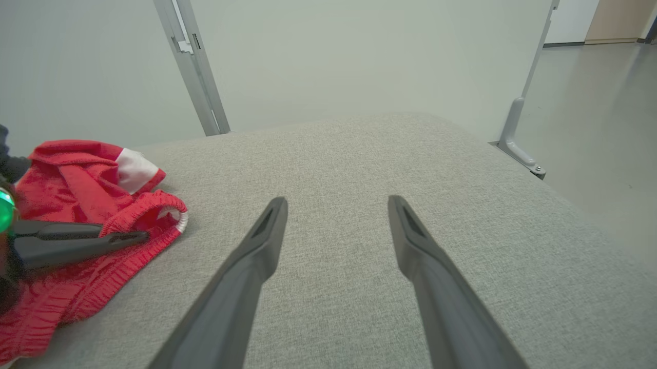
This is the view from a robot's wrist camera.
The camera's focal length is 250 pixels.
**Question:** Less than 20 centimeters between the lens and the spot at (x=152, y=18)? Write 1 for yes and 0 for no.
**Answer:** 0

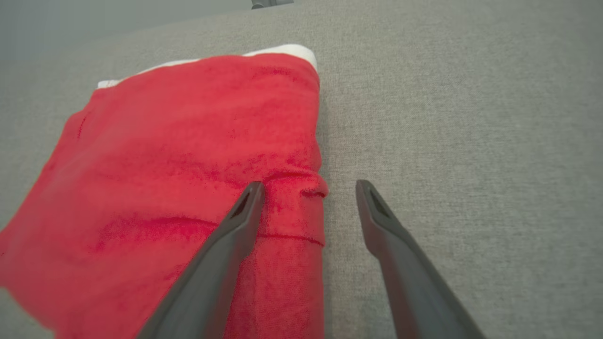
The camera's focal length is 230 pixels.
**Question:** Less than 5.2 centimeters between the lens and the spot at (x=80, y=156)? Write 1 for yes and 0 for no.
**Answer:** 0

